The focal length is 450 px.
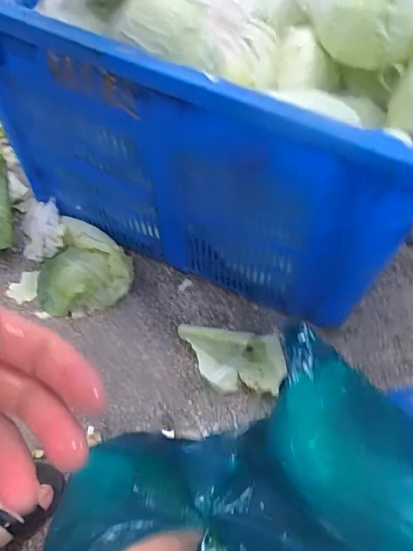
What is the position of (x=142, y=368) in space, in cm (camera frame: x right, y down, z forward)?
(-10.0, 15.1, 68.8)

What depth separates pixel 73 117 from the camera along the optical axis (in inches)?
25.21

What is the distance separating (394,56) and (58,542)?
0.693 metres

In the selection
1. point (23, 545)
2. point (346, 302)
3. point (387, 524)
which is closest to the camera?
point (387, 524)

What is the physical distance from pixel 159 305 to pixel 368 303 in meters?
0.368

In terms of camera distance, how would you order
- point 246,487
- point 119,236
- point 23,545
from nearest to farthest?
point 246,487, point 23,545, point 119,236

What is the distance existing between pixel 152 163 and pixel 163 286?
0.225 metres

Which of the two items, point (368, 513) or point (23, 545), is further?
point (23, 545)

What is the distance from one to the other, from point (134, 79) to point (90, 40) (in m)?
0.058

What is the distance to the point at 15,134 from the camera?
735 mm

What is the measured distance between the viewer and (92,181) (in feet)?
2.336

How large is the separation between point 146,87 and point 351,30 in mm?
308

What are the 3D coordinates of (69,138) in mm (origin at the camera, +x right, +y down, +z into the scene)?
(-183, -172, 673)

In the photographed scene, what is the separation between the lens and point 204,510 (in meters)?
0.401

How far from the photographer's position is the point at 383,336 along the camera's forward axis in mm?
751

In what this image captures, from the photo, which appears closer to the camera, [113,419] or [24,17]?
[24,17]

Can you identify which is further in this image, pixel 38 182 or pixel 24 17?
pixel 38 182

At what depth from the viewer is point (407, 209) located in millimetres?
520

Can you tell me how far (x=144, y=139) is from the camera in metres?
0.611

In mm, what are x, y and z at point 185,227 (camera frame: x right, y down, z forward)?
(-29, -61, 699)

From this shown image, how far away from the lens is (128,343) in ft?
2.359

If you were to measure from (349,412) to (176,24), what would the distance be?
16.43 inches

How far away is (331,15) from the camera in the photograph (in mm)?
661
